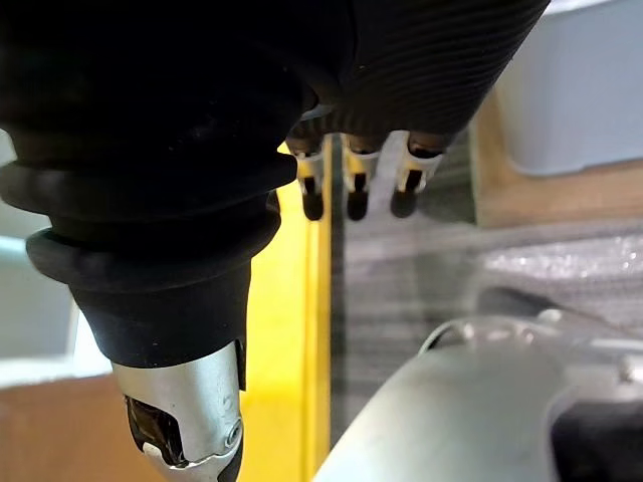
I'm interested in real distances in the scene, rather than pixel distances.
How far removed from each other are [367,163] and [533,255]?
1.538 feet

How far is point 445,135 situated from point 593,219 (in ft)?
1.665

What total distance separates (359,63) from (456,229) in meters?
0.529

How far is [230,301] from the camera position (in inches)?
3.09

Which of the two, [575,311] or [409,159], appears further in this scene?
[575,311]

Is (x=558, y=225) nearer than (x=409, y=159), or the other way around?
(x=409, y=159)

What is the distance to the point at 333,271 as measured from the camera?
648 mm

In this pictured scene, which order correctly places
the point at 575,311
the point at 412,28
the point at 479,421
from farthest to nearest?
the point at 575,311 → the point at 479,421 → the point at 412,28

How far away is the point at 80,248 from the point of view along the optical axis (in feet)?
0.199

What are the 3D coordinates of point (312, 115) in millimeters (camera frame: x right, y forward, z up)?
(0, 81, 37)

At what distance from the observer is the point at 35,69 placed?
0.044 meters

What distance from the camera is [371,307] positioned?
0.598 meters

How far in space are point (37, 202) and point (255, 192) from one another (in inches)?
1.52

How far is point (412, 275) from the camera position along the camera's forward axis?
1.871 ft

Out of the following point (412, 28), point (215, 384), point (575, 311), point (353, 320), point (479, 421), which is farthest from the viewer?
point (353, 320)

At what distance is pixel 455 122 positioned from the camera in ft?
0.292

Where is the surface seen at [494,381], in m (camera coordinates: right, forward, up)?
(0.085, 0.143, -0.060)

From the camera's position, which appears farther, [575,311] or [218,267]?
[575,311]

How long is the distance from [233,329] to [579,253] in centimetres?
55.9

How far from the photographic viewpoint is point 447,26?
0.061 meters

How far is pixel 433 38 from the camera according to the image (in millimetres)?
63

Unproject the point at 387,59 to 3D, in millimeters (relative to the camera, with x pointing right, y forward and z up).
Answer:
(16, 67, 43)

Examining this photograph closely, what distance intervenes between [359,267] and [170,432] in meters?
0.556
